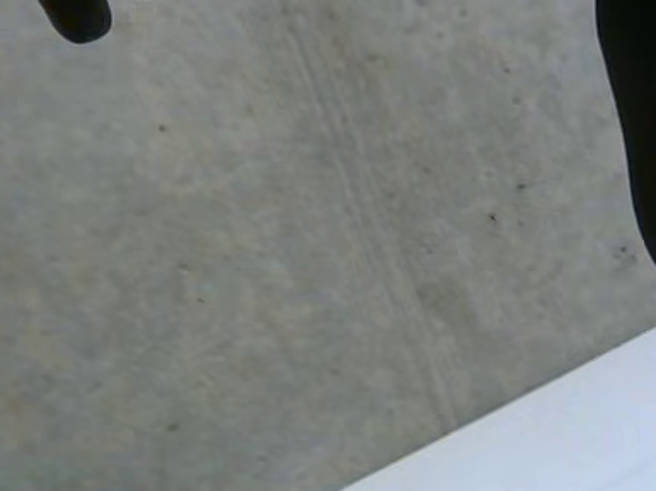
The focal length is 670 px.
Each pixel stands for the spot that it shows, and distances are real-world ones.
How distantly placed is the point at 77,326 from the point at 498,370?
344mm

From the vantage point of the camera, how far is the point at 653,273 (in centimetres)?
61.7

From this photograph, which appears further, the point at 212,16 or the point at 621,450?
the point at 212,16

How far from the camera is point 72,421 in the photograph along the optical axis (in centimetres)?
50.6

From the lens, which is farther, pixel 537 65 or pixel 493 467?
pixel 537 65

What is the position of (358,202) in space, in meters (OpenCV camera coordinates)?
(0.026, -0.037, 0.554)

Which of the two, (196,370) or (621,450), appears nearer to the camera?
(621,450)

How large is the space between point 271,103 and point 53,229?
7.56 inches

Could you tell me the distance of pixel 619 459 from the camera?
424mm

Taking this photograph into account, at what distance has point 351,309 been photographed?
1.814ft

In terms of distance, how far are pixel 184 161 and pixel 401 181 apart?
7.03 inches

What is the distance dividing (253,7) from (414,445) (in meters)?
0.384

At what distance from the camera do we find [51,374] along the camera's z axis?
50.2cm

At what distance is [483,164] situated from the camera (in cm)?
57.9

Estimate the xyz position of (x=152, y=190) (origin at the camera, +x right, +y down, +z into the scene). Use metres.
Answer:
(-0.135, -0.043, 0.517)

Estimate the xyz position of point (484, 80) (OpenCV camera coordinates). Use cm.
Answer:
(13.9, -14.6, 57.9)

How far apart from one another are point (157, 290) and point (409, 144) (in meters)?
0.237

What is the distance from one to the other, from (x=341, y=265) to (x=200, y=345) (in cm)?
12.8

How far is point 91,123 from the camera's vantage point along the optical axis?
506 millimetres

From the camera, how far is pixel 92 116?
1.662 feet

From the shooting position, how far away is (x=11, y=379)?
0.496 metres
